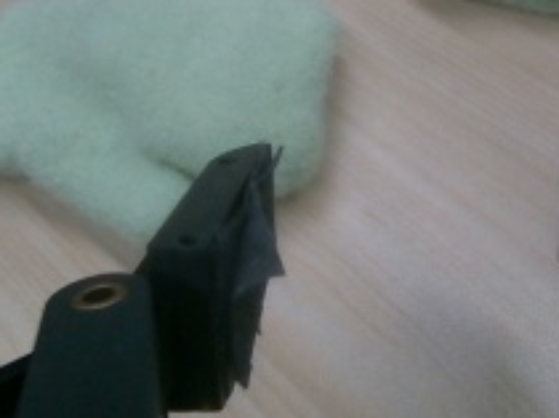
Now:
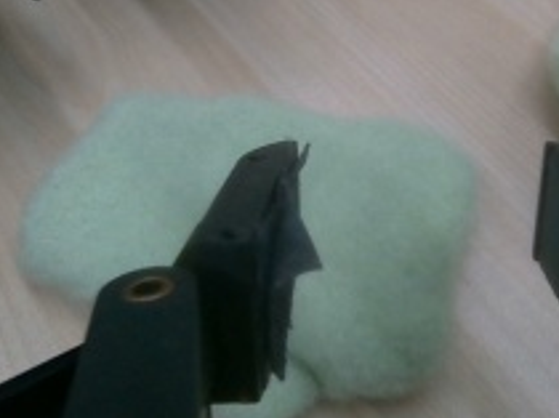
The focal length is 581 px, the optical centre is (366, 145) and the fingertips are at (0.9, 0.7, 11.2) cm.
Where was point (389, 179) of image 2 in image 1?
[256, 24]
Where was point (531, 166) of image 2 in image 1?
[393, 21]
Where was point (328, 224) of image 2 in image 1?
[205, 61]
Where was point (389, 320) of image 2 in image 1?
[264, 125]
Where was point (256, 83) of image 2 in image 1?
out of view
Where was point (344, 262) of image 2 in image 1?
[221, 86]
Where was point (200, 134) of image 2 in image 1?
[85, 14]
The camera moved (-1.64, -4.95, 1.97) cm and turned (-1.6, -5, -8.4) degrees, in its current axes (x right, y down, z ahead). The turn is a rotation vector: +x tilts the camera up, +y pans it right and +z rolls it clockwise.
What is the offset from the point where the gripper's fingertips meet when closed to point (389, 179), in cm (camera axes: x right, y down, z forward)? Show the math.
Match in image 1: (256, 24)
Lens distortion: small
Corrected for the turn = (256, 24) rotated by (1.6, 5, 8.4) degrees = (327, -3)
Disparity in y = -3 - 179 = -182 px
Pixels from centre = -3 - 145 = -148 px
Depth = (focal length · move down - pixels from centre · move ahead) / disparity = (581 · (-4.95) - (-148) · 1.97) / (-182) = (-2875.95 - (-291.56)) / (-182) = -2584.39 / (-182) = 14.2 cm
Right of the camera = (x - centre x) · depth / focal length = (389 - 366) · 14.2 / 581 = 0.6 cm
Down from the camera = (y - centre y) · depth / focal length = (179 - 145) · 14.2 / 581 = 0.8 cm
From the fingertips = (right, down, depth) - fingertips = (0.6, 0.8, 14.2) - (0.9, 0.7, 11.2) = (-0.3, 0.1, 3.0) cm
If I closed now, would that point be between the fingertips? no
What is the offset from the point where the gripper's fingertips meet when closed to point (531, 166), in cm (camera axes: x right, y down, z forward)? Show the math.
Match in image 1: (393, 21)
Lens distortion: small
Corrected for the turn = (393, 21) rotated by (1.6, 5, 8.4) degrees = (464, 12)
Disparity in y = 12 - 166 = -154 px
Pixels from centre = 12 - 145 = -133 px
Depth = (focal length · move down - pixels from centre · move ahead) / disparity = (581 · (-4.95) - (-133) · 1.97) / (-154) = (-2875.95 - (-262.01)) / (-154) = -2613.94 / (-154) = 17.0 cm
Right of the camera = (x - centre x) · depth / focal length = (531 - 366) · 17.0 / 581 = 4.8 cm
Down from the camera = (y - centre y) · depth / focal length = (166 - 145) · 17.0 / 581 = 0.6 cm
From the fingertips = (right, down, depth) - fingertips = (4.8, 0.6, 17.0) - (0.9, 0.7, 11.2) = (3.9, -0.1, 5.8) cm
If I closed now, would that point be between the fingertips? no
